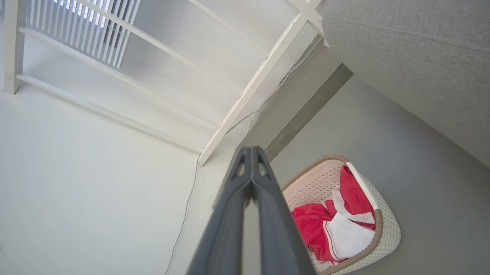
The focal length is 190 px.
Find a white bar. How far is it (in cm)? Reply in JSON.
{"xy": [300, 19], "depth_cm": 67.7}
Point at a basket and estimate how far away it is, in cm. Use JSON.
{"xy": [307, 189], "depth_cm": 52.0}
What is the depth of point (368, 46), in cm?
27.5
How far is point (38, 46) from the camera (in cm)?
75.2
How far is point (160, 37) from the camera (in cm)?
89.3
